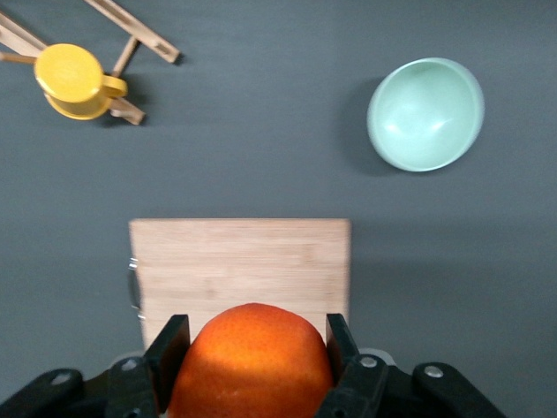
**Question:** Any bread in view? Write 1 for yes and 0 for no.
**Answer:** 0

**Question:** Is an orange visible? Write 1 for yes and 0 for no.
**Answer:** 1

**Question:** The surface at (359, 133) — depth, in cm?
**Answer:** Depth: 48.7 cm.

